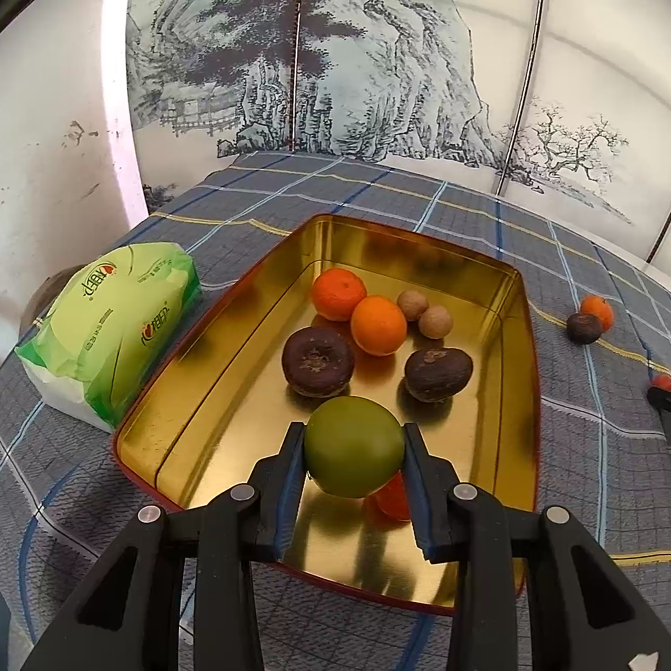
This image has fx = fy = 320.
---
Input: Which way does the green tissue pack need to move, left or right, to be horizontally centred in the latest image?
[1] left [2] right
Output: 2
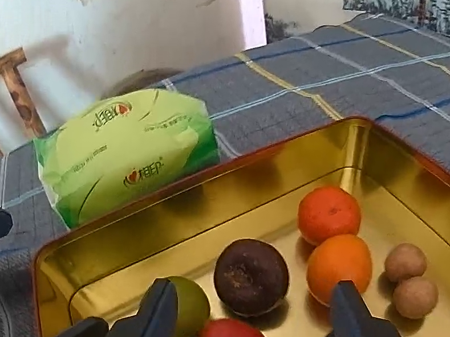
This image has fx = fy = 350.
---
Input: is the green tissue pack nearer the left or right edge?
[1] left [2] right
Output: 1
